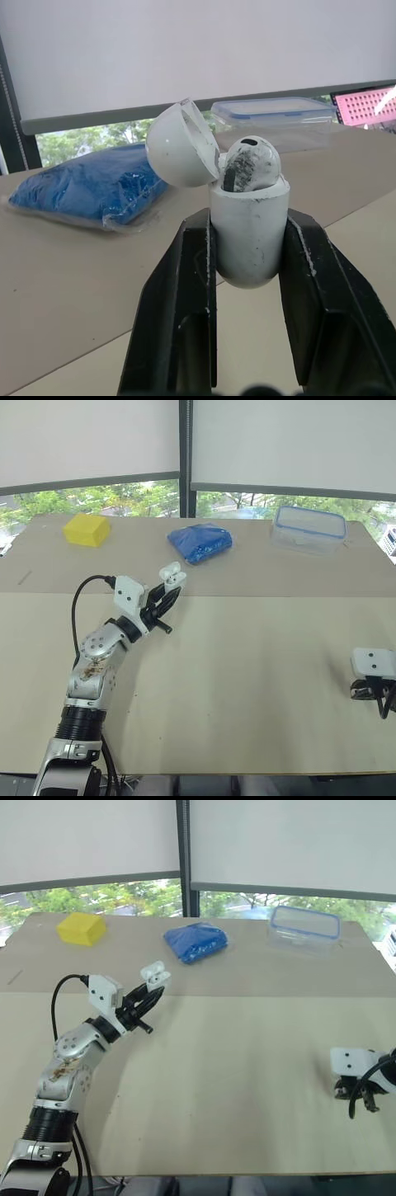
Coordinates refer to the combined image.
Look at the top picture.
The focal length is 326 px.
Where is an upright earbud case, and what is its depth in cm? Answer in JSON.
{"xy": [248, 234], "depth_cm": 7.6}
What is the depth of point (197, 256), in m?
0.07
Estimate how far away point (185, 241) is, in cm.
7.4
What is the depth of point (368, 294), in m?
0.06
